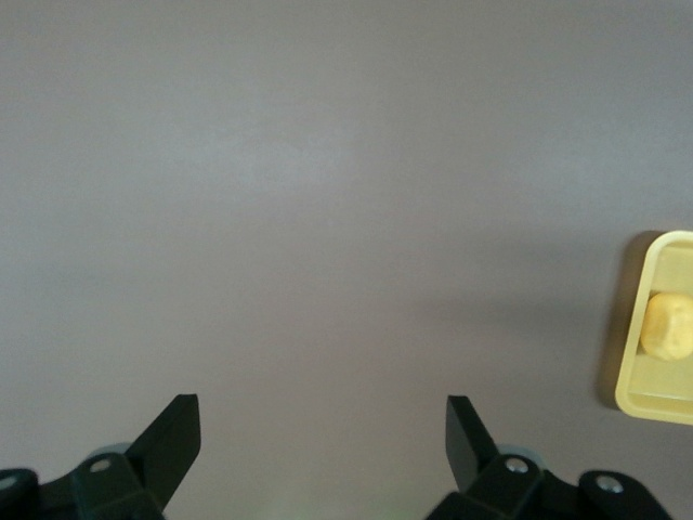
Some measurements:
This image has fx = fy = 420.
1. Where along the depth axis is the potato @ column 667, row 325, counting from the camera (inches)? Round it. Number only.
21
2. Where along the depth axis is the tray @ column 633, row 325, counting from the camera (inches)? Round it. Number only.
22
3. Where along the depth axis is point column 298, row 80, counting from the camera (inches)? Round it. Number only.
23
4. Where along the depth axis is point column 559, row 23, counting from the camera (inches)? Round it. Number only.
21
5. Where along the depth axis is point column 520, row 459, counting from the camera (inches)? Round it. Number only.
4
6. Where along the depth axis is point column 505, row 288, counting from the camera (inches)? Round it. Number only.
24
7. Depth reading at point column 73, row 490 (inches)? Round it. Number only.
4
8. depth of point column 463, row 379
I need it in inches. Round it. Number only.
25
